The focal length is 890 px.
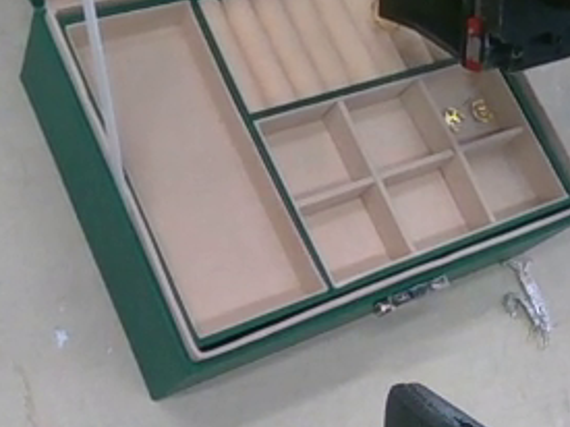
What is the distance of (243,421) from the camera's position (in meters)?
0.404

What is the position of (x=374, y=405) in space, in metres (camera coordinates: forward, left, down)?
(0.432, -0.042, 0.093)

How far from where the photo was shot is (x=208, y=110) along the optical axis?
15.86 inches

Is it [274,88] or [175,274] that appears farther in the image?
[274,88]

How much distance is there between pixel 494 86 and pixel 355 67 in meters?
0.075

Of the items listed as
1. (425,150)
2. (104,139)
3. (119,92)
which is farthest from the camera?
(425,150)

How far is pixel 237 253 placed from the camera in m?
0.382

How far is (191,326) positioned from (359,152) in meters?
0.123

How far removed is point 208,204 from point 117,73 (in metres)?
0.073

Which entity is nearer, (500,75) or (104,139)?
(104,139)

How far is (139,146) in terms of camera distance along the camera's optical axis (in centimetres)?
38.8

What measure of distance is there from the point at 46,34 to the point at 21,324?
12.6 centimetres

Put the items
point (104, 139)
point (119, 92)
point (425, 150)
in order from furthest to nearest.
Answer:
point (425, 150) → point (119, 92) → point (104, 139)

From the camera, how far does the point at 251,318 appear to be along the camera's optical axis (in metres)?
0.360

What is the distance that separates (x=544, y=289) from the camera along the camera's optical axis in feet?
1.628

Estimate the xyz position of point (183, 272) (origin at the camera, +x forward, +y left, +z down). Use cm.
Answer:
(37.1, 4.3, 2.5)

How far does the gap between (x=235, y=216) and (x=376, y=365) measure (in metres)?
0.111

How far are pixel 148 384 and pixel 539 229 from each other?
19.8 centimetres

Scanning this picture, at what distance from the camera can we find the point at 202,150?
39.6 centimetres

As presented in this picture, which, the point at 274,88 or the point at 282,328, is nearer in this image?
the point at 282,328

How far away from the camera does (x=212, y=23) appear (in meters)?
0.412

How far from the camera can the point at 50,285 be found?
0.394m

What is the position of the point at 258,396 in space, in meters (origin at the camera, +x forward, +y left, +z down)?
(0.411, 0.013, 0.085)
